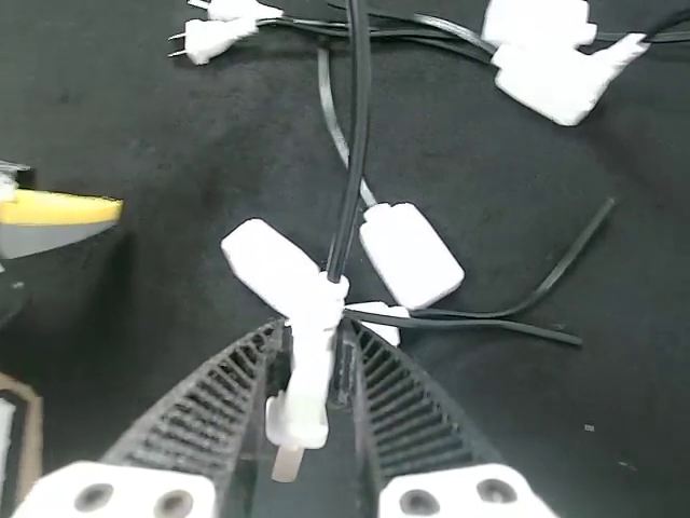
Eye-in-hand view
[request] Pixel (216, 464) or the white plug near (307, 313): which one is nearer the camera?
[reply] pixel (216, 464)
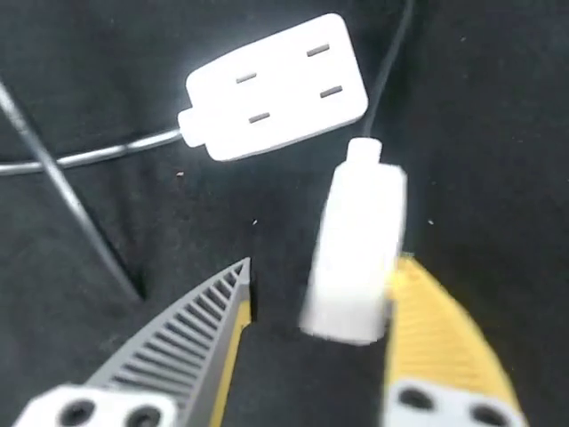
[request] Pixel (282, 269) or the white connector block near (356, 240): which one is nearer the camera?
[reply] the white connector block near (356, 240)
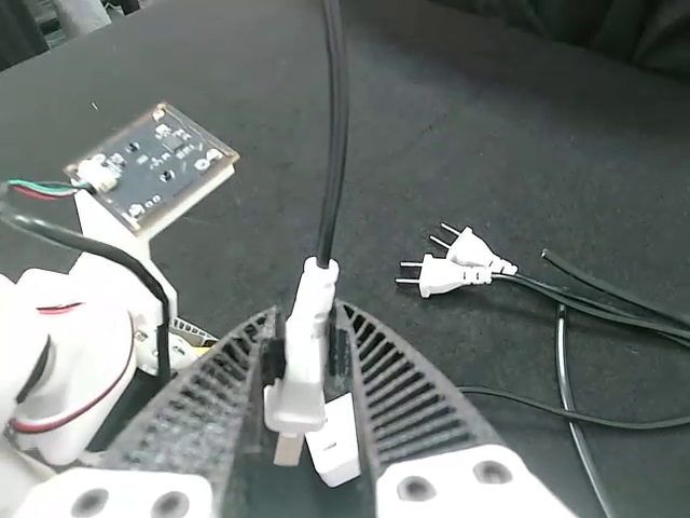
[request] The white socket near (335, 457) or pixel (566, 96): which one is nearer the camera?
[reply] the white socket near (335, 457)
